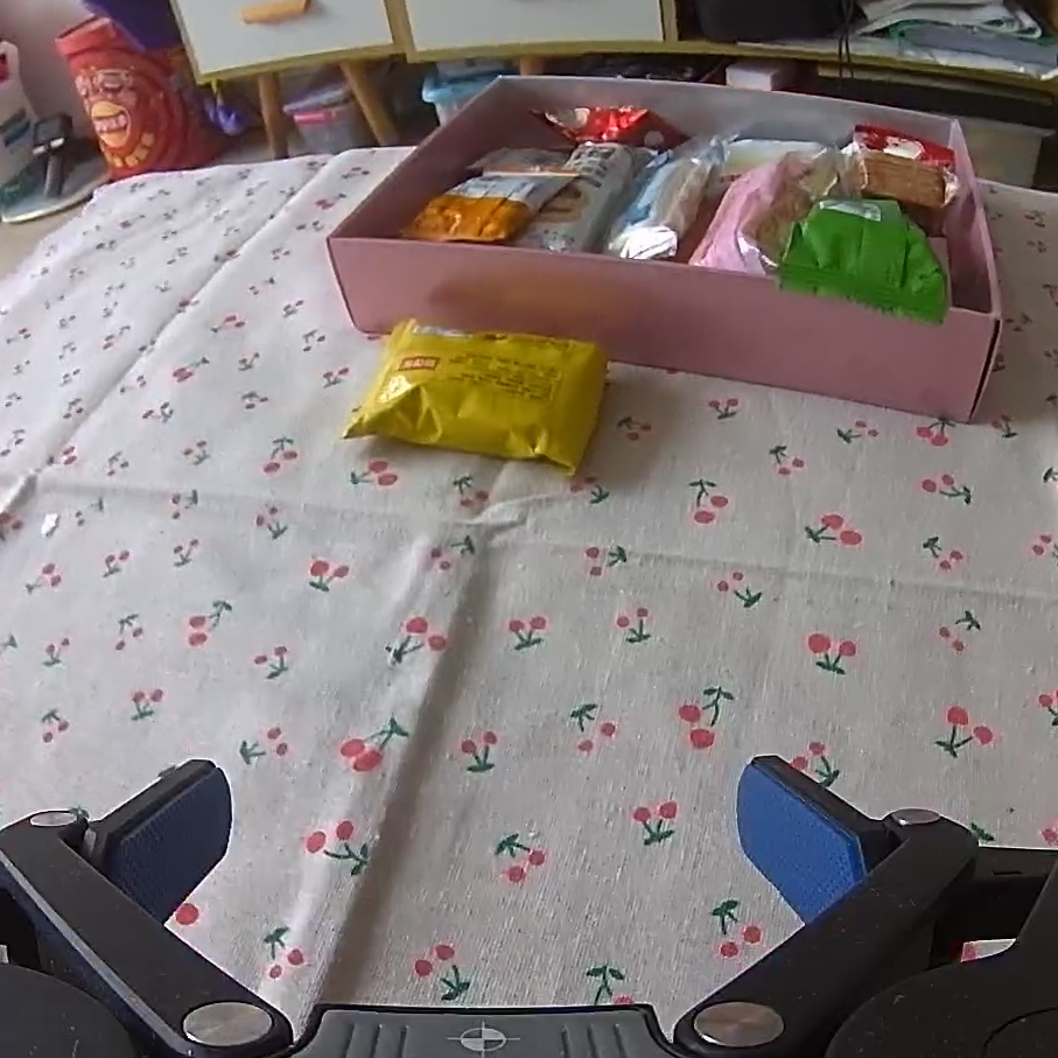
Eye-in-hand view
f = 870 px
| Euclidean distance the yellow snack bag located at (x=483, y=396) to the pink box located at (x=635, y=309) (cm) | 7 |
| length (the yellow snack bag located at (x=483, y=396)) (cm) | 8 |
